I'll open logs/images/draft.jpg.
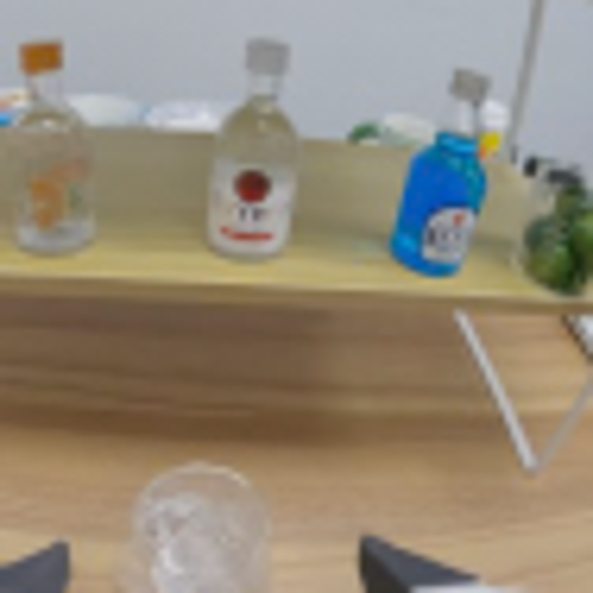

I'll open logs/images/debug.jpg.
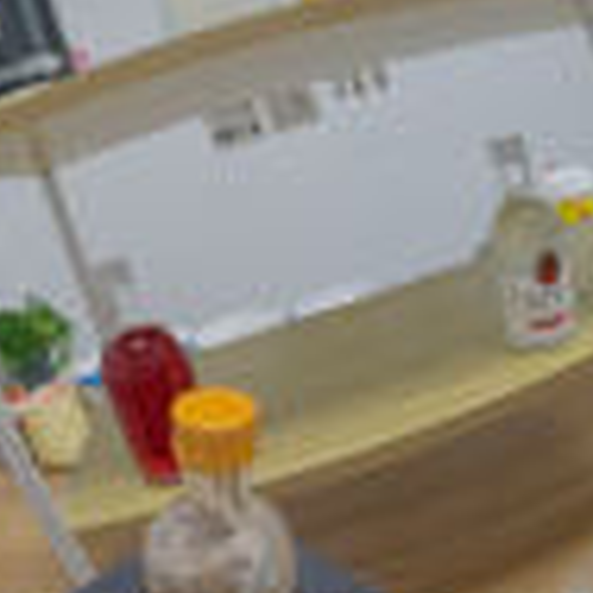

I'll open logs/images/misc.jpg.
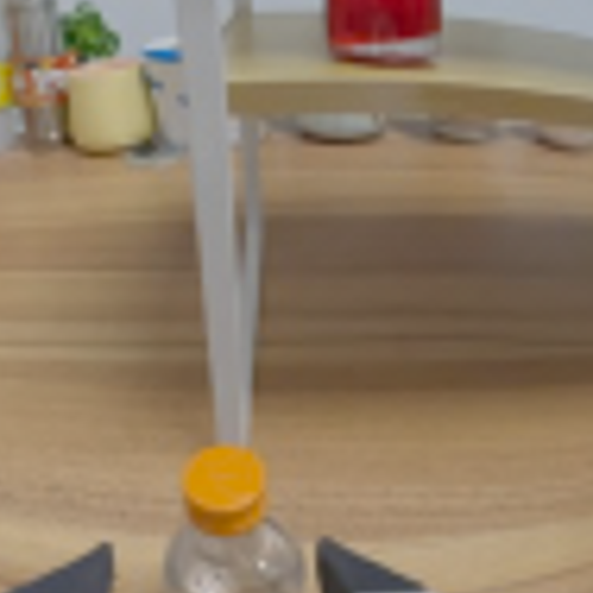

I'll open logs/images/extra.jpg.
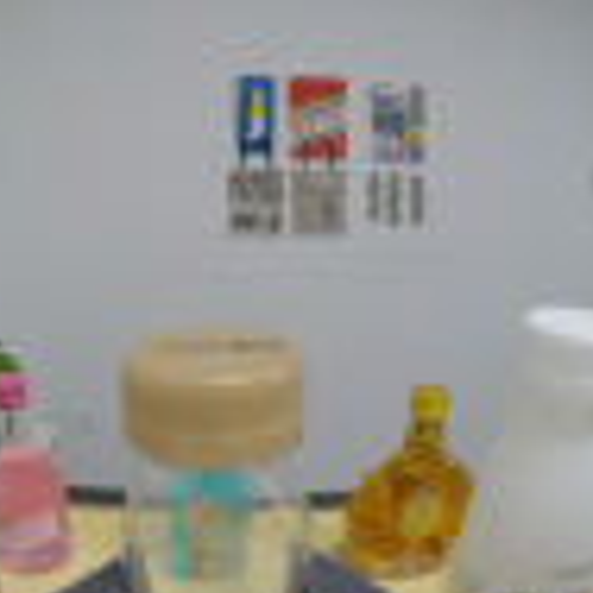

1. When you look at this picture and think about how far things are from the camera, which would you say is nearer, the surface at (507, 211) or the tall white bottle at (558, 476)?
tall white bottle at (558, 476)
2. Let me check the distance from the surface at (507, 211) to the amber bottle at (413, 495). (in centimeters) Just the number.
199.3
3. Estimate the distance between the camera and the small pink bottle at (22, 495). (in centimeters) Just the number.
21.3
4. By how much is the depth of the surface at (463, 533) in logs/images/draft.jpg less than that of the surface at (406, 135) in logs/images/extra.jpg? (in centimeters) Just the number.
158.8
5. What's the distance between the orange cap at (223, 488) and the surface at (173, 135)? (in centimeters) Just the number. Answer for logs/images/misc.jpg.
49.7
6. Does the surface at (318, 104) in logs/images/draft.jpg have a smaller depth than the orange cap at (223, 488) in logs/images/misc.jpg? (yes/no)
no
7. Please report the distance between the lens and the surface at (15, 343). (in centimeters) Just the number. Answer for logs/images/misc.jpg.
29.3
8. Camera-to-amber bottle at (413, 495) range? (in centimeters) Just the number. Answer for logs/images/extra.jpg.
23.7
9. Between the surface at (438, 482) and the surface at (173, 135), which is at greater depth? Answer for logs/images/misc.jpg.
surface at (173, 135)
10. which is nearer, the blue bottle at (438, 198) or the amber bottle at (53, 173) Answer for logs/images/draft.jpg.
amber bottle
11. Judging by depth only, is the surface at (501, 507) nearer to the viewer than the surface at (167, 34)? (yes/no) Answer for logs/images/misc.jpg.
yes
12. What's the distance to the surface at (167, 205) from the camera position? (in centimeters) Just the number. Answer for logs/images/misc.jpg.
44.5
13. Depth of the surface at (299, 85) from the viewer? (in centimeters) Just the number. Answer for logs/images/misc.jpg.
14.6
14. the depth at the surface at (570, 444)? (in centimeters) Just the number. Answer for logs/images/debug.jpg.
40.5
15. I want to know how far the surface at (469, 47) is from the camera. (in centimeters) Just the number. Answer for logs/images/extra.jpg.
189.1
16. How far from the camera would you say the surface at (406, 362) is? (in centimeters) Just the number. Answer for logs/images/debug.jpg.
28.4
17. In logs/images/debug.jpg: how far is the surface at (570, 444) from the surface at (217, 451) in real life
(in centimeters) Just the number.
40.9
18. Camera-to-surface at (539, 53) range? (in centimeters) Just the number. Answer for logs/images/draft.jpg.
200.6
